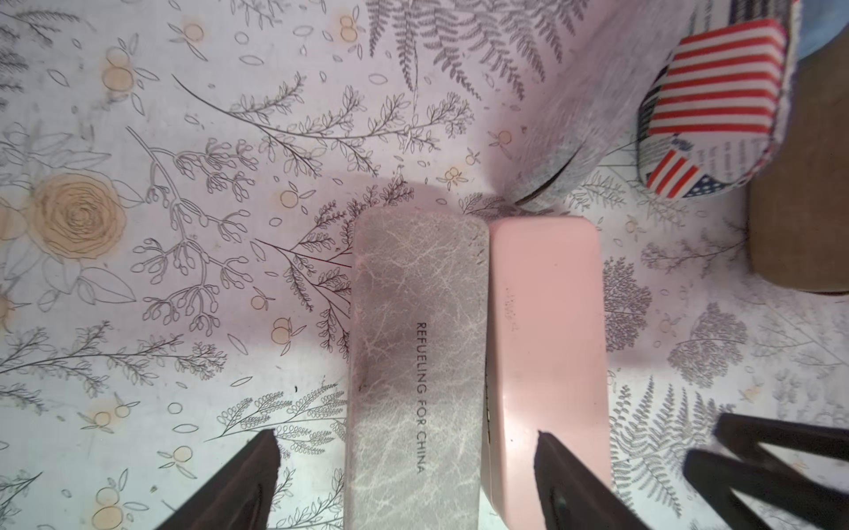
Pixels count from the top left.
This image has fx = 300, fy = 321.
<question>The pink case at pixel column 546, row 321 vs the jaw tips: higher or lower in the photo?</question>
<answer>Higher.</answer>
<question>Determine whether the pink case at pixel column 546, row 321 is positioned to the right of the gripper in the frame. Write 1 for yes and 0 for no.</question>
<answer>1</answer>
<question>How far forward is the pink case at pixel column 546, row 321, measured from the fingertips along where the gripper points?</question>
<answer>2.7 inches forward.</answer>
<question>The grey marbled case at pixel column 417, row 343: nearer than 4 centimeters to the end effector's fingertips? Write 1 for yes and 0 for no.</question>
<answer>0</answer>
